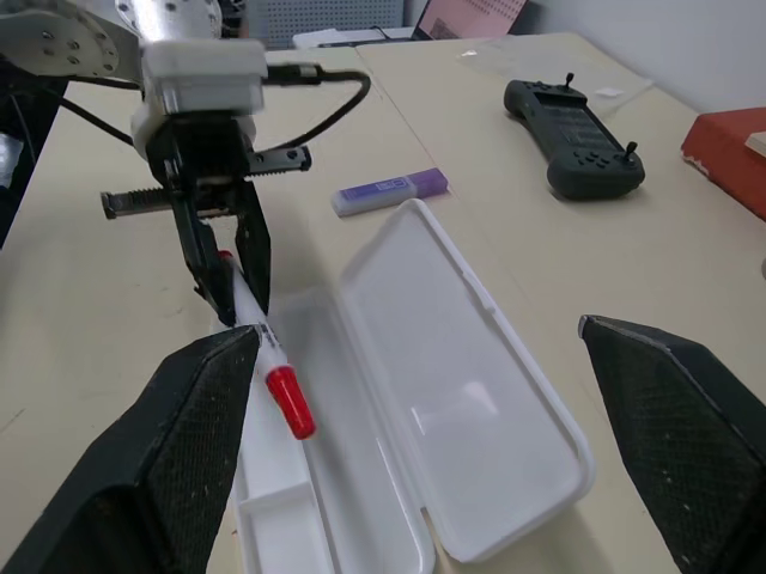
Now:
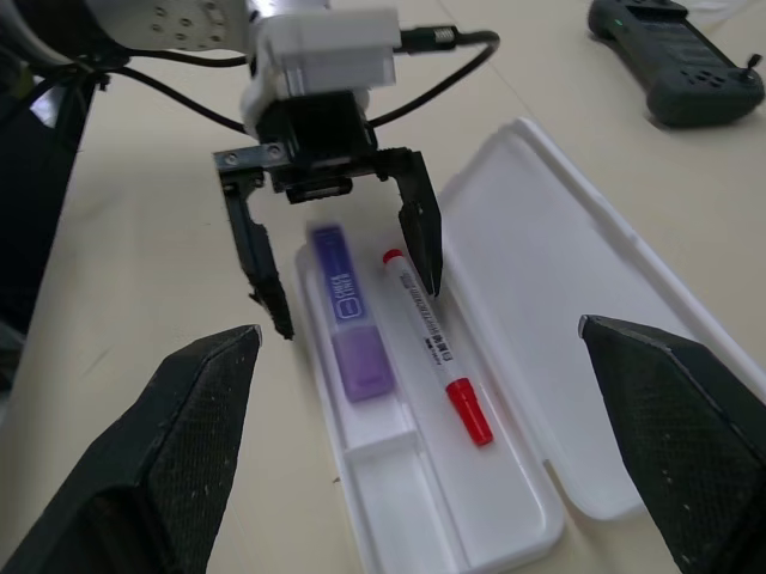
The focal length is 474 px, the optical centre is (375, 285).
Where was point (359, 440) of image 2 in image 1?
[259, 491]
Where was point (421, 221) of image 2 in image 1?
moved
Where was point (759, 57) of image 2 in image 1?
[635, 144]
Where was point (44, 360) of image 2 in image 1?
out of view
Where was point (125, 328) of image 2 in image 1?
[43, 384]
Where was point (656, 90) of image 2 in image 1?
[552, 168]
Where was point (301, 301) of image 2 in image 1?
hidden
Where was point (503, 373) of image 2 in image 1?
[394, 427]
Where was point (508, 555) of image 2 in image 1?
out of view
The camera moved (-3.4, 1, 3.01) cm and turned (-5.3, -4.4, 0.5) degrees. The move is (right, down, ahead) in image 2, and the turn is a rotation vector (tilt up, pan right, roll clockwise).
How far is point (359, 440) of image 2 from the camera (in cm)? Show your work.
In image 1: (259, 491)
Lens distortion: small
Without the rotation = (259, 491) rotated by (5.3, 4.4, -0.5) degrees = (302, 439)
Parallax in x = 302 - 359 = -57 px
Pixels from centre = 302 - 375 = -73 px
Depth = (focal length × move right - pixels from centre × move ahead) / parallax = (474 × (-3.4) - (-73) × 3.01) / (-57) = (-1611.6 - (-219.73)) / (-57) = -1391.87 / (-57) = 24.4 cm
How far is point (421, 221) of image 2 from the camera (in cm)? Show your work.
In image 1: it moved, so can't triangulate
Depth by eye ≈ 26.1 cm
